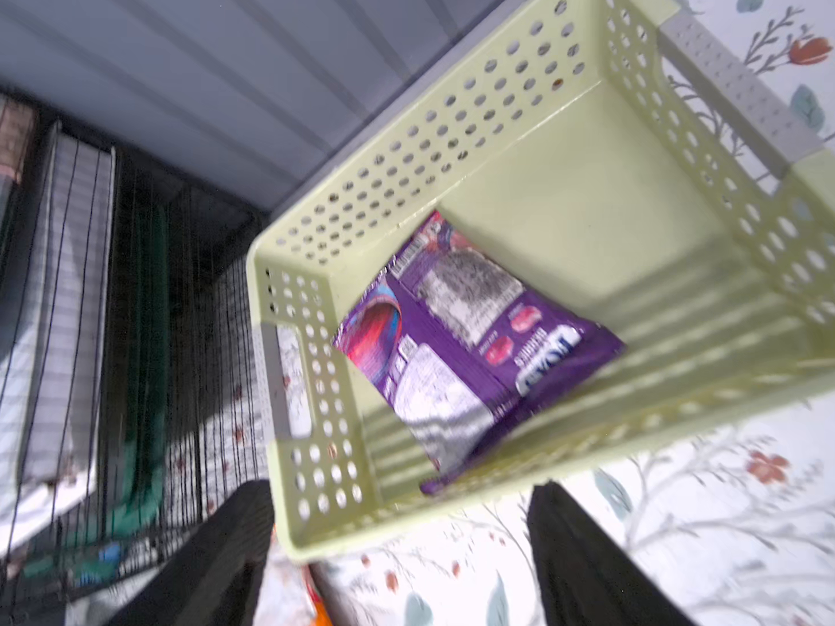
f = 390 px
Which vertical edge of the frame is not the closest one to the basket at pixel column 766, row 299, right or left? Left.
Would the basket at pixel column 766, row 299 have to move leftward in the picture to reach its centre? Yes.
